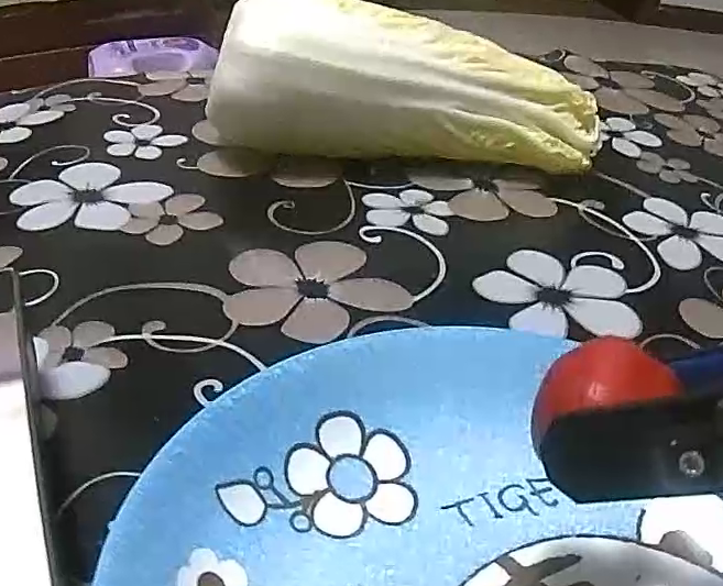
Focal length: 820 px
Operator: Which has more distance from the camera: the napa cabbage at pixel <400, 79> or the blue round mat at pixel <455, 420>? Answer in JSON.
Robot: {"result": "napa cabbage"}
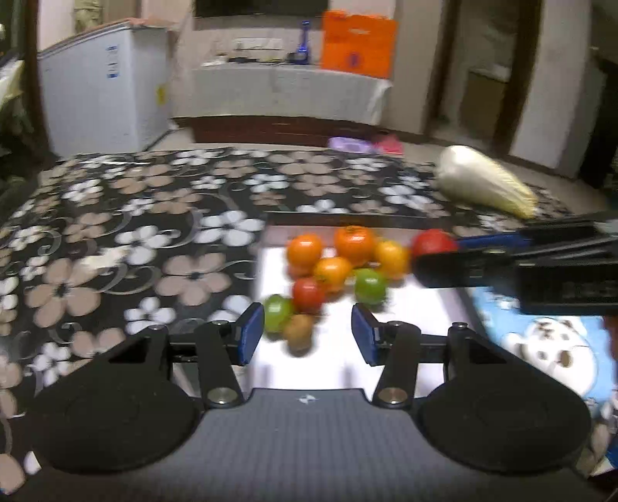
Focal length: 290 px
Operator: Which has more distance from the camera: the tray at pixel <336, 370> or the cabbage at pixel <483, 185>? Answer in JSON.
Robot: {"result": "cabbage"}
